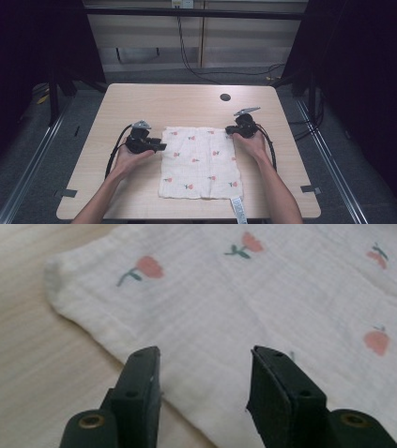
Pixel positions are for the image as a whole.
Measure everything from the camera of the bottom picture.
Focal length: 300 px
depth from camera for the cloth at column 270, row 289
Use metres.

0.190

please estimate depth for the spot at column 333, row 367
Use metres.

0.170

Quick one: depth of the spot at column 9, row 359 (metres)?

0.122

what is distance of the spot at column 48, row 306 to the camera
Use metres.

0.140

